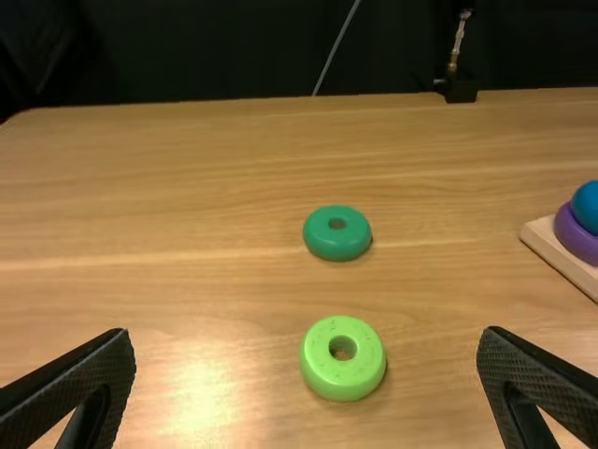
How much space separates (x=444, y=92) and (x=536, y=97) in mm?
149

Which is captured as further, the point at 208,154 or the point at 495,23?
the point at 495,23

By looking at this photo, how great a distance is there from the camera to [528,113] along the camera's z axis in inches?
20.78

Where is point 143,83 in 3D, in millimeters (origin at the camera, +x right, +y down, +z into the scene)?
(-271, -237, 620)

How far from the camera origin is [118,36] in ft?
1.893

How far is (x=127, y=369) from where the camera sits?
0.079 m

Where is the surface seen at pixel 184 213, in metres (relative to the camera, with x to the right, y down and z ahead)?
(-0.115, -0.009, 0.356)

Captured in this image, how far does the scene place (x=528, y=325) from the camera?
251 mm

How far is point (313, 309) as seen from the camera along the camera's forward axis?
0.870 ft

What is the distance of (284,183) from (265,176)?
1.04 inches

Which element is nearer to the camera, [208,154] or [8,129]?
[208,154]

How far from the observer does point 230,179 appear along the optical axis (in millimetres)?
402

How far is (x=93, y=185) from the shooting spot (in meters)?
0.399

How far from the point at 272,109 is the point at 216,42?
0.160m

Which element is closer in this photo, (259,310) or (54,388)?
(54,388)

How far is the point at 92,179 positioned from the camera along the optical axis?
0.409 m

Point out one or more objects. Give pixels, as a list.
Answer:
- light green ring [343, 357]

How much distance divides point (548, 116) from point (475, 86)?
111 mm
